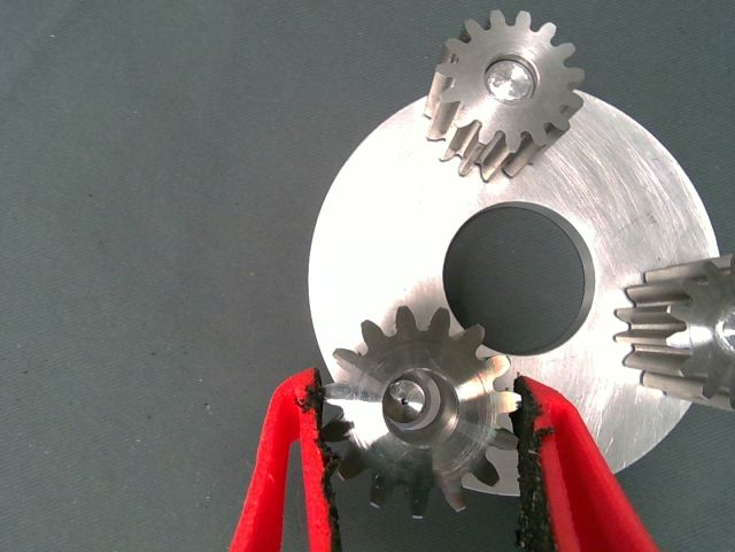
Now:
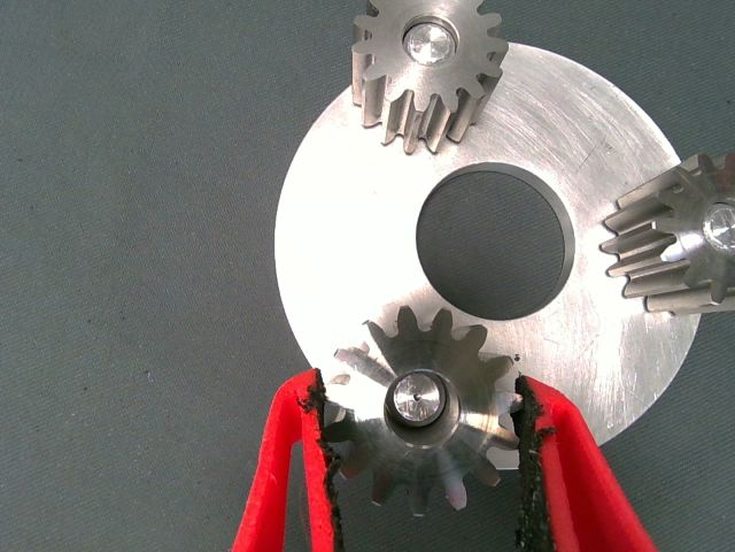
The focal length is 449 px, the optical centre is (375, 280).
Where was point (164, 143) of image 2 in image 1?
[209, 171]
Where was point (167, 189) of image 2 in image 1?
[211, 217]
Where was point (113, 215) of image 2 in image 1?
[158, 242]
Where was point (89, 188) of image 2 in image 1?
[135, 213]
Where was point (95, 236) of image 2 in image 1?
[142, 262]
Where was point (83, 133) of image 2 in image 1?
[130, 159]
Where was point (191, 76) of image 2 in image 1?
[236, 103]
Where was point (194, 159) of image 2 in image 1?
[238, 188]
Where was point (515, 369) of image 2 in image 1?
hidden
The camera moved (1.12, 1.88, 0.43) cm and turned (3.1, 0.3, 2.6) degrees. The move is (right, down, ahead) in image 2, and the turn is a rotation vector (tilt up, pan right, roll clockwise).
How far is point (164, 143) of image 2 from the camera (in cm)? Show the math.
Match in image 1: (209, 171)
Lens distortion: small
With the camera's turn undone = (209, 171) rotated by (-3.1, -0.3, -2.6) degrees = (204, 204)
Parallax in y = 204 - 143 = 61 px
Pixels from centre = 204 - 280 = -76 px
Depth = (focal length * move down - pixels from centre * move ahead) / parallax = (449 * 1.88 - (-76) * 0.43) / 61 = (844.12 - (-32.68)) / 61 = 876.8 / 61 = 14.4 cm
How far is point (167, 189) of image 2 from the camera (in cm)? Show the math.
Match in image 1: (211, 217)
Lens distortion: small
With the camera's turn undone = (211, 217) rotated by (-3.1, -0.3, -2.6) degrees = (207, 249)
Parallax in y = 249 - 189 = 60 px
Pixels from centre = 249 - 280 = -31 px
Depth = (focal length * move down - pixels from centre * move ahead) / parallax = (449 * 1.88 - (-31) * 0.43) / 60 = (844.12 - (-13.33)) / 60 = 857.45 / 60 = 14.3 cm
